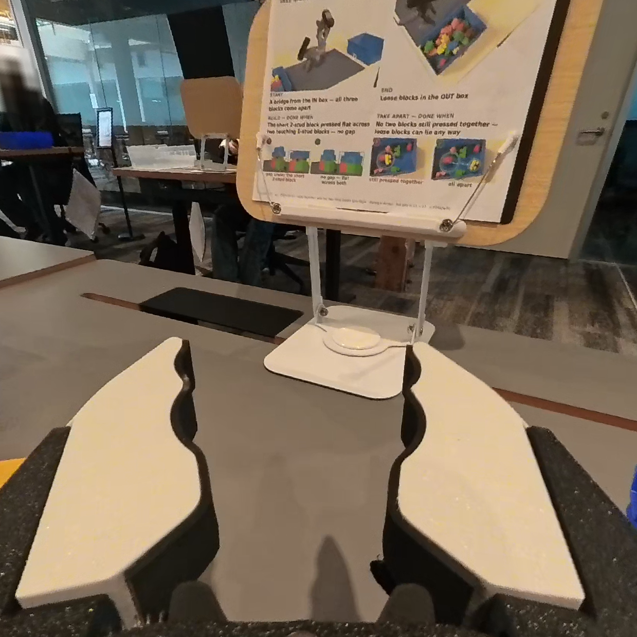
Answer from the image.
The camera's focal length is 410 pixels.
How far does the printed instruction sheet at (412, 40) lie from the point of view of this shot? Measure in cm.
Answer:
It's about 43.6 cm away.
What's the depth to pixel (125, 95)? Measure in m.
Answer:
5.007 m or so.
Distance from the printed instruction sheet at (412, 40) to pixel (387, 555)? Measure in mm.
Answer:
Around 479 mm, point to point.
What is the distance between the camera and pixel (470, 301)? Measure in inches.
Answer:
104.5 in, roughly.
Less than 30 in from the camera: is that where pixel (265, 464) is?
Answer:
Yes
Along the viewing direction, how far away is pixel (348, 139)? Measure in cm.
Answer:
46.8 cm, roughly.
